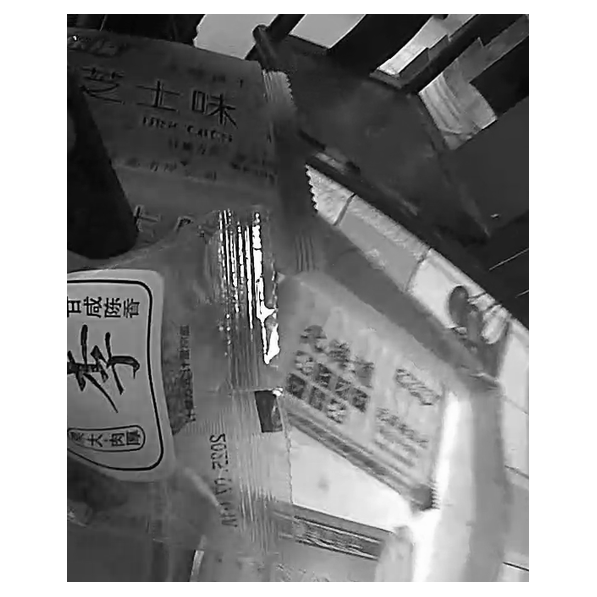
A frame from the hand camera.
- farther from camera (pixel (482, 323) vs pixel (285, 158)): Pixel (482, 323)
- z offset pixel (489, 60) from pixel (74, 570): 163.2 centimetres
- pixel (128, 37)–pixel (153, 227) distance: 6.4 centimetres
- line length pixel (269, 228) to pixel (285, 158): 2.5 centimetres
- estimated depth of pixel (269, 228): 13.2 centimetres
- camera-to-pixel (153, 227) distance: 12.5 centimetres
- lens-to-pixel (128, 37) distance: 13.7 centimetres
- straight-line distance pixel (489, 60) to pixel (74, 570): 209.6 centimetres
